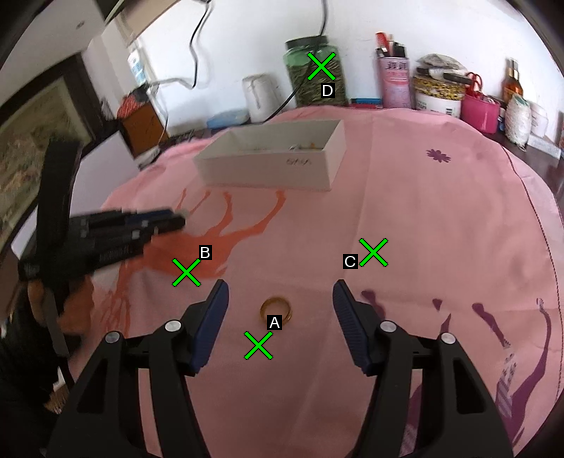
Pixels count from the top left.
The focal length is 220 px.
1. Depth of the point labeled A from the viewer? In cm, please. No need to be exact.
About 13 cm.
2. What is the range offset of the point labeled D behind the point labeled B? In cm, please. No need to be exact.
About 11 cm.
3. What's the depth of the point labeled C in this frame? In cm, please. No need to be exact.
About 15 cm.
